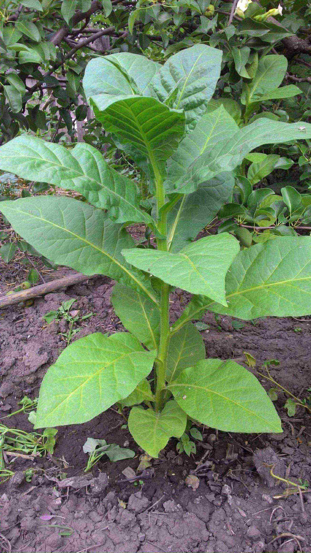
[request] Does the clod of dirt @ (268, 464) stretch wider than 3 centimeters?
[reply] yep
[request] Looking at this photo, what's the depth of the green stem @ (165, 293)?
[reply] 79.1 centimeters
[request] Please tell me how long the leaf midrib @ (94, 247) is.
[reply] 33.5 centimeters
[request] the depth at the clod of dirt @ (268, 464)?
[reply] 78.8 centimeters
